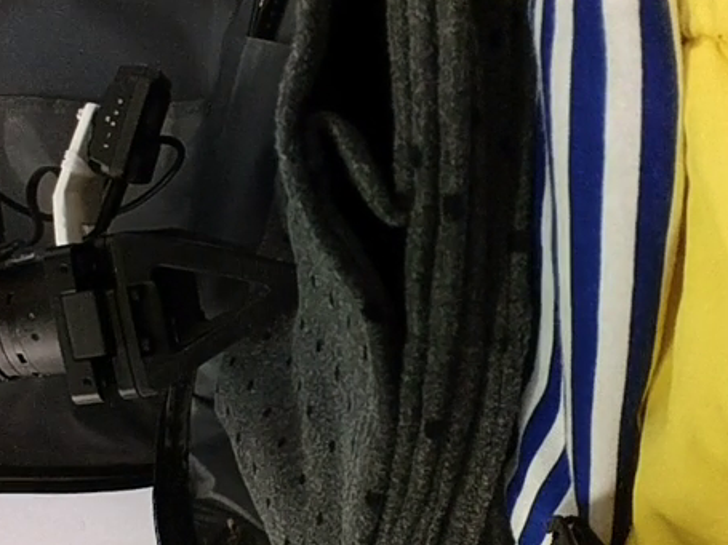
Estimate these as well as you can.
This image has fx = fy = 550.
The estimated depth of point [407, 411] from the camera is 3.7 inches.
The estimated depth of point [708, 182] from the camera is 2.3 inches.
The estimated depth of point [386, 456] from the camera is 3.8 inches.
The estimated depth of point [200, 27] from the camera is 15.2 inches.
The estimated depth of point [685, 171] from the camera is 2.4 inches.
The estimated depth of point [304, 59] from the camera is 3.7 inches.
